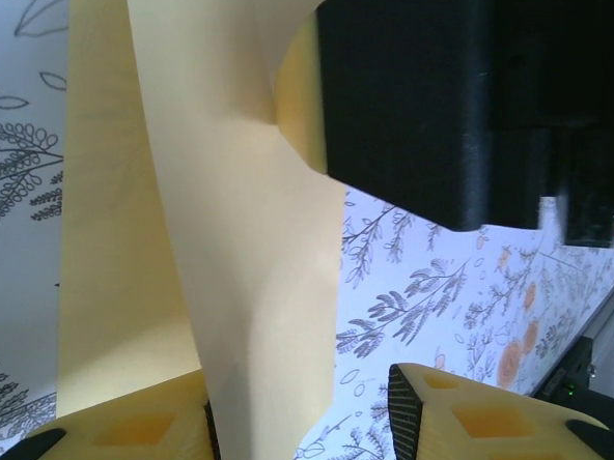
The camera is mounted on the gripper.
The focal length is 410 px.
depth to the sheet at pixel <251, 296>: 12.8 cm
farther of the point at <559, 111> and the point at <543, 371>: The point at <543, 371>
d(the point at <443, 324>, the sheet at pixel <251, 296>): 13.7 cm
